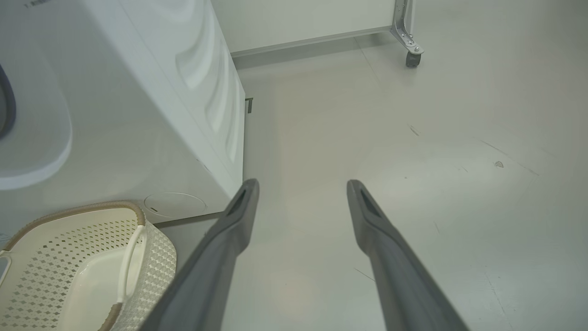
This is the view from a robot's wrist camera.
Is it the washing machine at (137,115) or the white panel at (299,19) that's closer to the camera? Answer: the washing machine
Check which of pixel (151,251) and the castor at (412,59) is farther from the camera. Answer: the castor at (412,59)
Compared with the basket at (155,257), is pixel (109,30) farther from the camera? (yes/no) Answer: no
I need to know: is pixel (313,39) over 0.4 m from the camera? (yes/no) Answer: yes
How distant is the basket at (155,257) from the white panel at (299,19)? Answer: approximately 30.9 in
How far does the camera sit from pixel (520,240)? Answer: approximately 15.1 in
